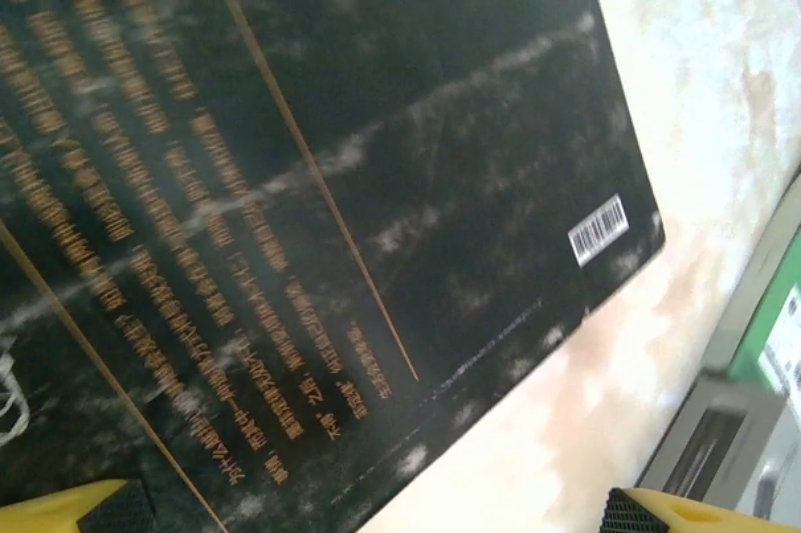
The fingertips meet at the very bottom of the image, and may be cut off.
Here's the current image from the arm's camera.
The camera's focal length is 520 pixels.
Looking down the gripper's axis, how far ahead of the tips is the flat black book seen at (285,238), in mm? About 31mm
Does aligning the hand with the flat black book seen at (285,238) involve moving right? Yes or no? No
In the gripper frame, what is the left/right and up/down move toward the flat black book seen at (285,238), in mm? Left 18mm and up 41mm
